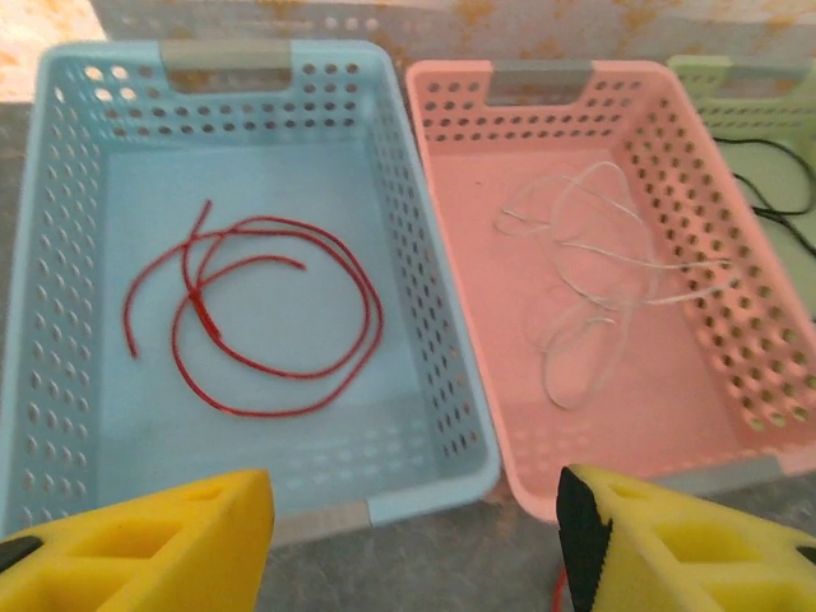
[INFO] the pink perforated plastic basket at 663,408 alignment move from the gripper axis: 17.7 centimetres to the right, then 14.1 centimetres down
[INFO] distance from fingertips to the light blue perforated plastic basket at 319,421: 22.1 centimetres
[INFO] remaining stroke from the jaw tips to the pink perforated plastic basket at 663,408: 21.3 centimetres
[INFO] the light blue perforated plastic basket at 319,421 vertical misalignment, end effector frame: 12.4 centimetres down
